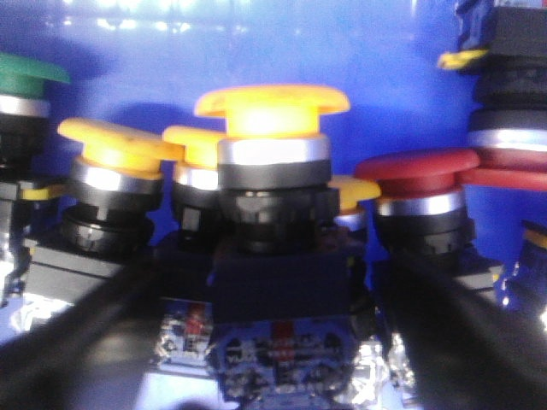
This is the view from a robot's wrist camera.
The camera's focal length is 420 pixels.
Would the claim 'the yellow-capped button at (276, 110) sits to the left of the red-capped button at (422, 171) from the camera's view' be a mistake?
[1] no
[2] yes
[1] no

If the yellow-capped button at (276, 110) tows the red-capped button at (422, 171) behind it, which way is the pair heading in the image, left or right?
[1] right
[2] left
[2] left

